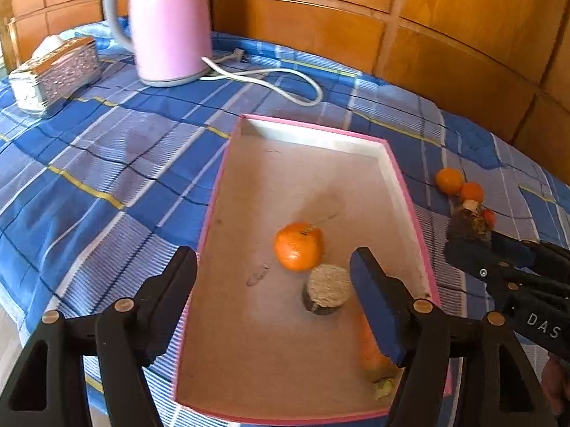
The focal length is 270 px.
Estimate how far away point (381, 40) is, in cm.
46.2
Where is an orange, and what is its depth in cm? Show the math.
Pixel: (297, 241)
Opposite edges: (273, 246), (323, 246)
Apparent size = 323 - 273 = 50 px
Actual size ≈ 3.7 cm
Distance from the camera = focal length * actual size / apparent size = 270 * 3.7 / 50 = 20.0 cm
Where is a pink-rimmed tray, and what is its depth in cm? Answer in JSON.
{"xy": [258, 359], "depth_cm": 15.7}
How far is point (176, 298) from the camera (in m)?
0.086
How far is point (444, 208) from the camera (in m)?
0.297
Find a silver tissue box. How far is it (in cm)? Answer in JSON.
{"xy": [49, 80], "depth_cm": 32.5}
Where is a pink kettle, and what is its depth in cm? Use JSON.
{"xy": [169, 22], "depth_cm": 35.7}
